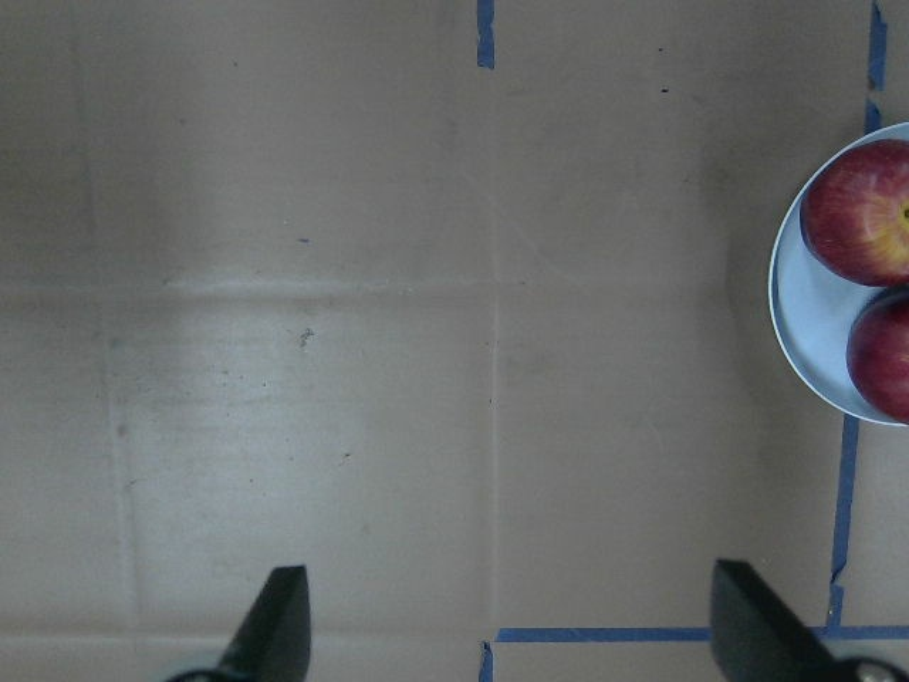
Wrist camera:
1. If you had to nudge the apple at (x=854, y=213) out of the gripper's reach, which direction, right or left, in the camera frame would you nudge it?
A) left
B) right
B
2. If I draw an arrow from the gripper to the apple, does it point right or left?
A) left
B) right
B
